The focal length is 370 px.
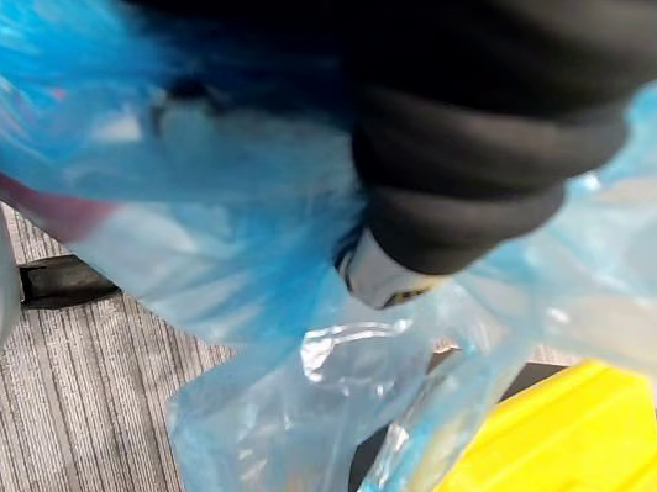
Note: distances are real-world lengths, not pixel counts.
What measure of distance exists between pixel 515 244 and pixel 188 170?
0.110 m

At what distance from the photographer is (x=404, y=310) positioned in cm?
13.2

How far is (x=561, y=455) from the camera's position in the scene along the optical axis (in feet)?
0.927

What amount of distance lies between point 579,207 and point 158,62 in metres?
0.137

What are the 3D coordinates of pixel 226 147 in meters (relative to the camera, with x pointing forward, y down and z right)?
(0.081, -0.021, -0.022)

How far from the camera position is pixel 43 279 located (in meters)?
0.488

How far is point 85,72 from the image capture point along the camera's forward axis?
0.251 ft

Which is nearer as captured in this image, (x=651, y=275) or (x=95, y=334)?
(x=651, y=275)

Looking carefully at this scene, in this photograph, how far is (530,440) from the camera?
0.280m

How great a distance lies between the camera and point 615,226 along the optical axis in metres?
0.135

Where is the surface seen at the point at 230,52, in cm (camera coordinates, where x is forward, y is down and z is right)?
(7.0, -3.6, -1.8)

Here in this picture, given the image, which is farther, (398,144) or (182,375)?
(182,375)

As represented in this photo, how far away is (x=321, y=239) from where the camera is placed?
94 mm

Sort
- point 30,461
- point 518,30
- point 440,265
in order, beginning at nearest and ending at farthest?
point 518,30 < point 440,265 < point 30,461

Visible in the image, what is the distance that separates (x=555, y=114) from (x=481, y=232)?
0.064 ft

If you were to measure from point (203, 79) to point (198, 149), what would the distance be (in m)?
0.015

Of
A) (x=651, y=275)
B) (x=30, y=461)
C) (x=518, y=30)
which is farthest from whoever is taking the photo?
(x=30, y=461)

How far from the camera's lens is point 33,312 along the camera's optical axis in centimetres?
49.7

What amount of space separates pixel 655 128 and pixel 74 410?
0.653 m

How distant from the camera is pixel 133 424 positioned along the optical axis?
53.3cm

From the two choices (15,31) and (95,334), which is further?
(95,334)

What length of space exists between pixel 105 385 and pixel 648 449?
25.25 inches

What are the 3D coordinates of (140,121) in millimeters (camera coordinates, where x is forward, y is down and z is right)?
(81, -27, -41)
